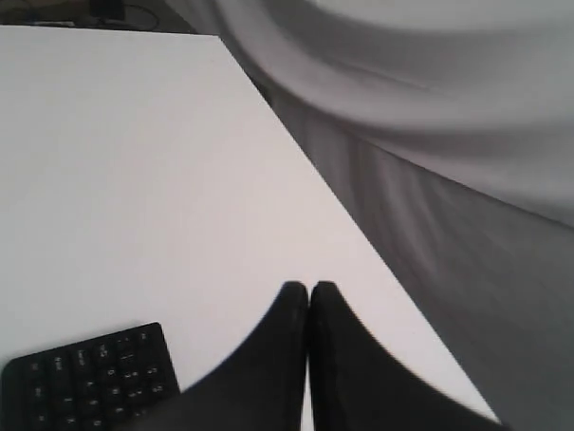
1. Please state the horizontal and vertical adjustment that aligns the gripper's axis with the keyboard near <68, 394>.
Left: 20.7 cm and down: 22.7 cm
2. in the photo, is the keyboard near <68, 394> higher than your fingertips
No
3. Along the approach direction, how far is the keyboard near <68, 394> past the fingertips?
23.7 cm
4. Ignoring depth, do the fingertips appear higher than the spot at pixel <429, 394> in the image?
Yes
